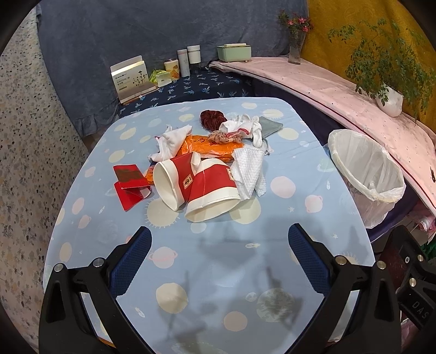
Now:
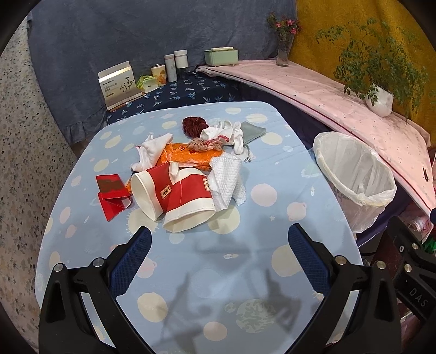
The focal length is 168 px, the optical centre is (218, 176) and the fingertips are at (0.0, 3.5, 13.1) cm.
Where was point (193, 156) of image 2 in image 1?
[213, 148]
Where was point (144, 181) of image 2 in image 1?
[168, 169]
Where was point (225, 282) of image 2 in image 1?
[246, 272]
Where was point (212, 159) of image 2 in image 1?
[235, 151]
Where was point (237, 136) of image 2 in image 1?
[256, 130]
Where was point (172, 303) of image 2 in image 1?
[190, 294]
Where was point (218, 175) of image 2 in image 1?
[241, 165]
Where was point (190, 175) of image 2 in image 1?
[213, 165]
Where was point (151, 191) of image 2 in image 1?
[174, 180]
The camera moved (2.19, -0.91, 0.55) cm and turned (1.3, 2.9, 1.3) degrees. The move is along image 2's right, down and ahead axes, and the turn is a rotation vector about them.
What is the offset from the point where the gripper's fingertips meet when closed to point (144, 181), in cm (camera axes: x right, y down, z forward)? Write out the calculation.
Same point in image 1: (168, 169)
Lens distortion: too large to triangulate
Depth ≈ 21.9 cm
Right of the camera ≈ -10.4 cm
Down from the camera ≈ 0.7 cm
From the fingertips = (right, down, depth) − fingertips = (-10.4, 0.7, 21.9) − (0.0, 3.5, 13.1) = (-10.4, -2.8, 8.8) cm
Would the fingertips close on that exact spot? no
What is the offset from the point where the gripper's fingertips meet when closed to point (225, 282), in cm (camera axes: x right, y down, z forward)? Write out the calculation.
Same point in image 1: (246, 272)
Lens distortion: too large to triangulate
Depth ≈ 18.9 cm
Right of the camera ≈ 1.0 cm
Down from the camera ≈ 14.0 cm
From the fingertips = (right, down, depth) − fingertips = (1.0, 14.0, 18.9) − (0.0, 3.5, 13.1) = (1.0, 10.5, 5.8) cm
Would the fingertips close on that exact spot? no
